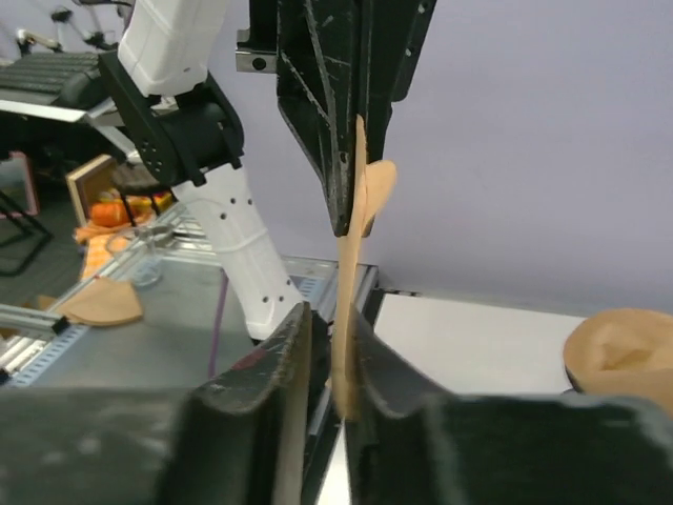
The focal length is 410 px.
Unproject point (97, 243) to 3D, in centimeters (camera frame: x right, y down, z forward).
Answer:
(-102.5, -5.3, 175.2)

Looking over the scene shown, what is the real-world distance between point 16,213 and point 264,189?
2.695 meters

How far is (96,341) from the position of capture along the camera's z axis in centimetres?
70.7

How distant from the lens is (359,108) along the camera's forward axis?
0.131 m

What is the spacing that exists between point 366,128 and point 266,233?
13.38 inches

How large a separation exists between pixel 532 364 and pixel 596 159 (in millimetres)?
303

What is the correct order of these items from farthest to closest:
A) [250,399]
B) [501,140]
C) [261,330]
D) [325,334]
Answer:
[501,140], [325,334], [261,330], [250,399]

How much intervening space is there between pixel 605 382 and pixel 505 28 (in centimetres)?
44.1

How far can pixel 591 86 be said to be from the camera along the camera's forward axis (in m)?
0.526

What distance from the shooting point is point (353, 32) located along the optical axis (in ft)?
0.413

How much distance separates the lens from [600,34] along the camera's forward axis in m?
0.492

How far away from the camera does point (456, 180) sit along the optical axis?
651 millimetres

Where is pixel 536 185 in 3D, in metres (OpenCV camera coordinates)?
(0.303, -0.106, 0.618)

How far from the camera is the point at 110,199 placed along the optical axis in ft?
6.934

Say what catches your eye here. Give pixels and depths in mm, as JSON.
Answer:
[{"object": "metal bench", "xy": [158, 337], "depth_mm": 700}]

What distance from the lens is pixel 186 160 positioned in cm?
38.5

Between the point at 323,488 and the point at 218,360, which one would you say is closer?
the point at 323,488

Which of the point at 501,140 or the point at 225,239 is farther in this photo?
the point at 501,140
